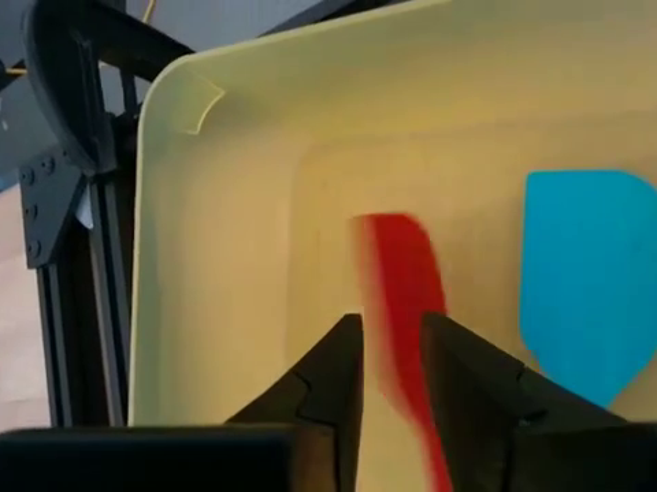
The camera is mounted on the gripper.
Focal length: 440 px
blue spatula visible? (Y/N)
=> Y
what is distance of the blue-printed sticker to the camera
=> No blue-printed sticker visible
